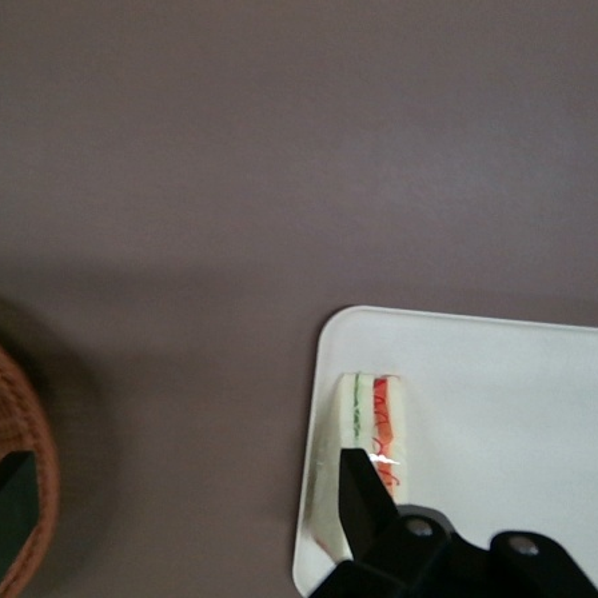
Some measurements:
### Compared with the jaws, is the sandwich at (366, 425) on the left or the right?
Right.

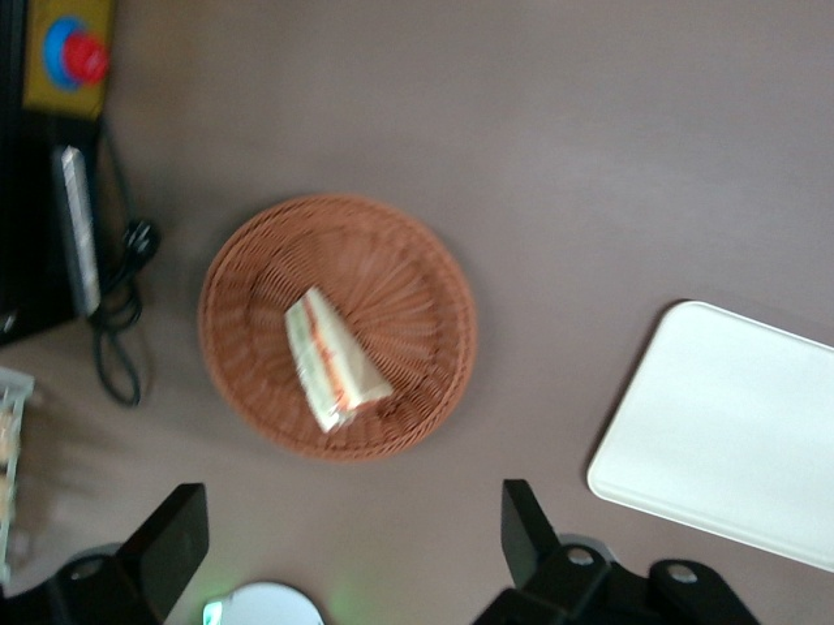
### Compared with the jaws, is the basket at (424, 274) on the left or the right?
Right.

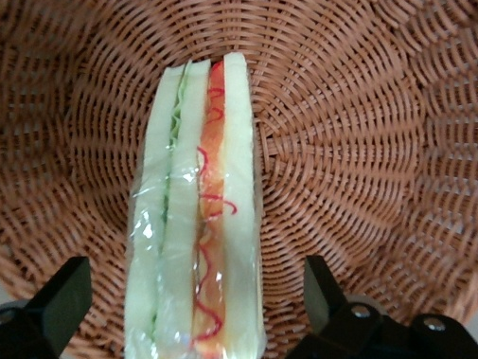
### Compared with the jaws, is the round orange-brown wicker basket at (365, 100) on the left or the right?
Right.

